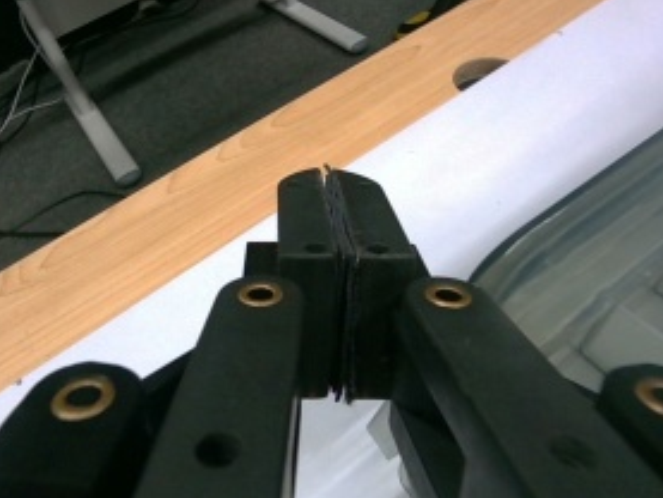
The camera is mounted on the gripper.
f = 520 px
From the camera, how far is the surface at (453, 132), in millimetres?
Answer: Estimated at 319 millimetres.
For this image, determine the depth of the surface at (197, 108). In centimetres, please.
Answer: The depth is 147.1 centimetres.
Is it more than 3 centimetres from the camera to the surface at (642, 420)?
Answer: Yes.
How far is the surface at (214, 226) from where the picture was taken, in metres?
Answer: Close to 0.318 metres.
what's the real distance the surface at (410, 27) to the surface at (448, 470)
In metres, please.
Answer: 1.676 metres or so.
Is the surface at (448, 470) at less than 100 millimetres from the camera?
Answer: Yes.
